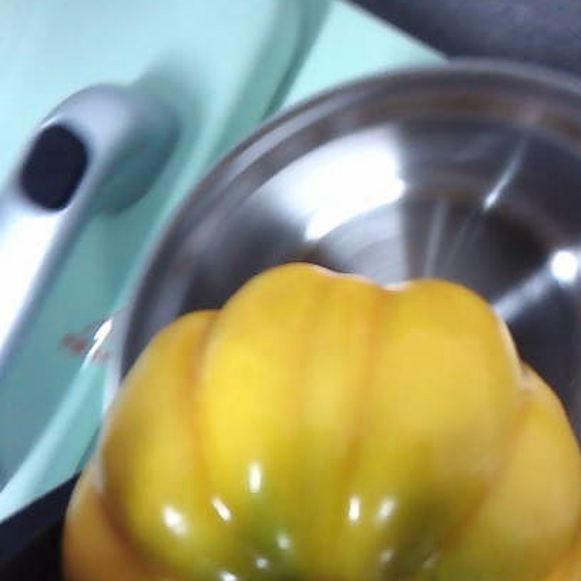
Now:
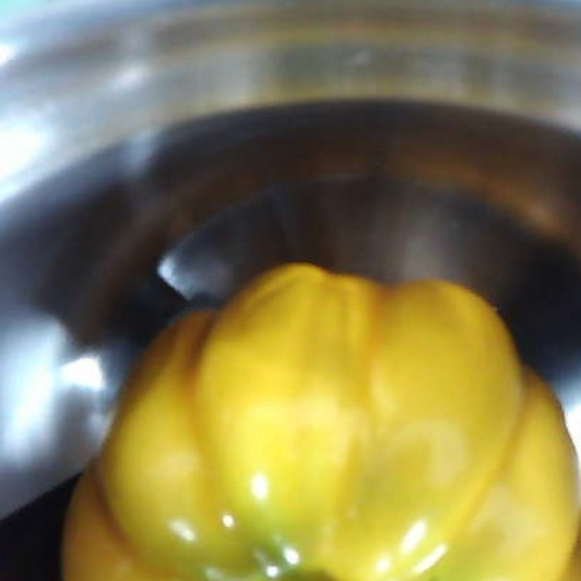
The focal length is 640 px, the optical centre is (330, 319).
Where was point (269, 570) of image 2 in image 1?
moved
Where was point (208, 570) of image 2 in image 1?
moved
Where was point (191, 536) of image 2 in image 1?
moved
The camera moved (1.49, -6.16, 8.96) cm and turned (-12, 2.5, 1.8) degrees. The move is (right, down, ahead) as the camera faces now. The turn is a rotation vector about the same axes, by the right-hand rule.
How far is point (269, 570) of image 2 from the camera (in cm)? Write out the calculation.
In image 1: it moved, so can't triangulate
Estimated depth ≈ 6.5 cm
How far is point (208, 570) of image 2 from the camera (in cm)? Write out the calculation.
In image 1: it moved, so can't triangulate
Estimated depth ≈ 6.7 cm
